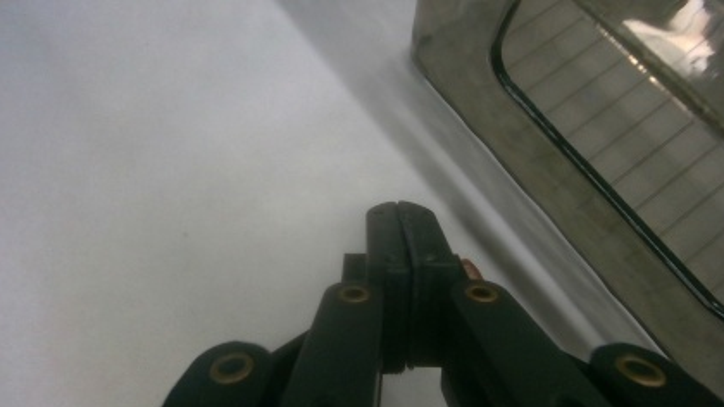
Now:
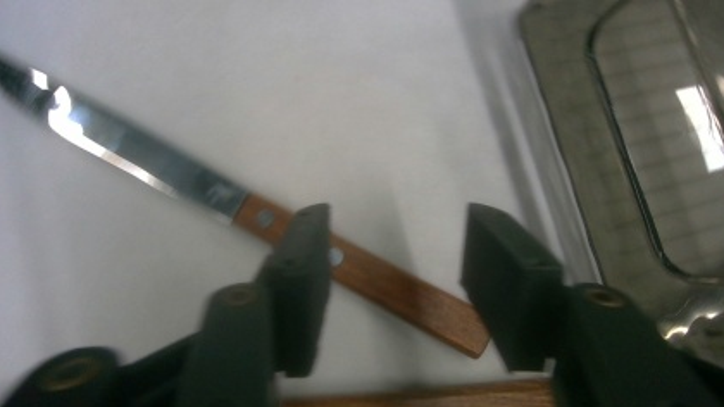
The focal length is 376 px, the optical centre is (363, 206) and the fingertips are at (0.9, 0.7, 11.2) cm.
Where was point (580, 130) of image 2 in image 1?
[533, 157]
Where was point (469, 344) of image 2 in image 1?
out of view
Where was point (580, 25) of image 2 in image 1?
[478, 45]
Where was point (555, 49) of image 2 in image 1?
[465, 76]
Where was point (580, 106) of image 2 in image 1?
[522, 134]
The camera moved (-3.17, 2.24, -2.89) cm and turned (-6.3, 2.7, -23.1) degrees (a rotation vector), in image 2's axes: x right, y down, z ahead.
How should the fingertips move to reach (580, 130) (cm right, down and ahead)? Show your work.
In image 1: (533, 157)
Lens distortion: small
With the camera's turn undone = (533, 157) rotated by (6.3, -2.7, 23.1) degrees = (528, 184)
Shift in y = 184 - 130 = 54 px
Pixels from centre = 184 - 206 = -22 px
Depth = (focal length * move down - pixels from centre * move ahead) / shift = (376 * 2.24 - (-22) * (-2.89)) / 54 = (842.24 - 63.58) / 54 = 778.66 / 54 = 14.4 cm
Right of the camera = (x - centre x) * depth / focal length = (580 - 363) * 14.4 / 376 = 8.3 cm
Down from the camera = (y - centre y) * depth / focal length = (130 - 206) * 14.4 / 376 = -2.9 cm
Offset = (right, down, depth) - fingertips = (8.3, -2.9, 14.4) - (0.9, 0.7, 11.2) = (7.4, -3.6, 3.2) cm
Is that point where the fingertips would close? no
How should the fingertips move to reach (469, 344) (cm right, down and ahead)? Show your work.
In image 1: out of view, so can't triangulate
Depth: about 13.1 cm
Right of the camera = (x - centre x) * depth / focal length = (469 - 363) * 13.1 / 376 = 3.7 cm
Down from the camera = (y - centre y) * depth / focal length = (344 - 206) * 13.1 / 376 = 4.8 cm
Offset = (right, down, depth) - fingertips = (3.7, 4.8, 13.1) - (0.9, 0.7, 11.2) = (2.8, 4.1, 1.9) cm
Is that point where the fingertips would close? no
